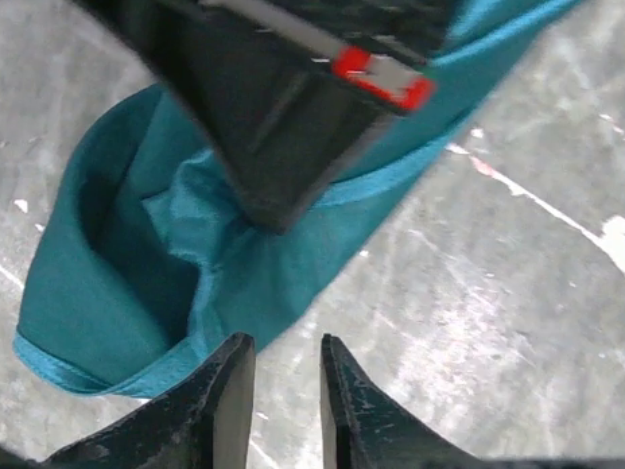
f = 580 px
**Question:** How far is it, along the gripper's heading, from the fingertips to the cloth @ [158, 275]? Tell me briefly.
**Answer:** The along-axis distance from the fingertips to the cloth @ [158, 275] works out to 4.8 cm.

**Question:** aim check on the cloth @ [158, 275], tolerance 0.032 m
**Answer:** Nope

